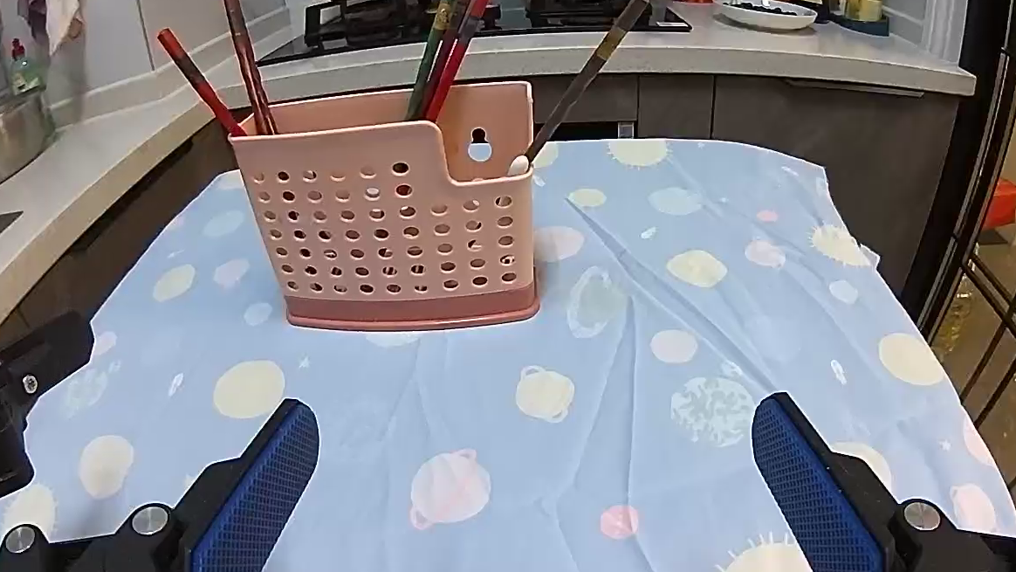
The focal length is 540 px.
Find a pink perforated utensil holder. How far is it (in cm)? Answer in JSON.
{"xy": [385, 221], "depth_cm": 31.3}
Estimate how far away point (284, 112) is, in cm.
33.1
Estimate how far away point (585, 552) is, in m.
0.226
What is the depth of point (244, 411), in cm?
29.5
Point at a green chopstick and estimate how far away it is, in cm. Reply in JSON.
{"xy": [424, 79], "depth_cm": 32.2}
